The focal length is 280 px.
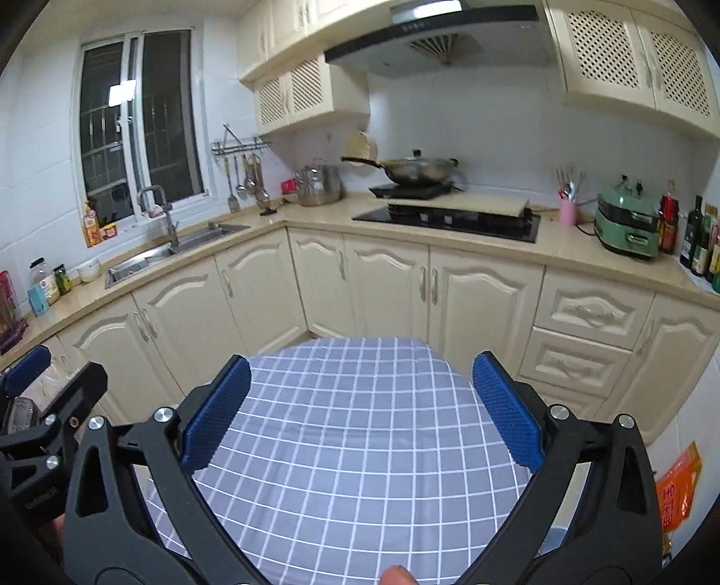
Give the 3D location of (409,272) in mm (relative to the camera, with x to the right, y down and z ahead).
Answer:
(178, -23, 1034)

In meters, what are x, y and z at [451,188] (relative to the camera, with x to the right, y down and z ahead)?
(0.453, -0.456, 1.312)

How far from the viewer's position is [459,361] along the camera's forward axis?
104.5cm

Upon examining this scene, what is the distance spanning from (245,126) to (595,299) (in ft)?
6.975

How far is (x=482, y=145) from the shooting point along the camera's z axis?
114.6 centimetres

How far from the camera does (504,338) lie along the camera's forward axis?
873 millimetres

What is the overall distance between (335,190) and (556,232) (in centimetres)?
127.7

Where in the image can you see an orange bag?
(679, 485)

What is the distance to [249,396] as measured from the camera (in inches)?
17.36

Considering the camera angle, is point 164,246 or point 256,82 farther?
point 256,82

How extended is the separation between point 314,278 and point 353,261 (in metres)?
0.317

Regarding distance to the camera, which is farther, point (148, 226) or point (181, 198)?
point (181, 198)

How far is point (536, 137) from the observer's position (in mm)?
957

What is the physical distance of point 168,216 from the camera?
125.2 centimetres

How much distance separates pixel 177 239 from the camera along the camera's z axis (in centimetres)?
132.3

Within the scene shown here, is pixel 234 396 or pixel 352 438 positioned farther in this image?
pixel 352 438

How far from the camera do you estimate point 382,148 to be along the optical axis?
59.07 inches

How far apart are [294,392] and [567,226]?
45.06 inches
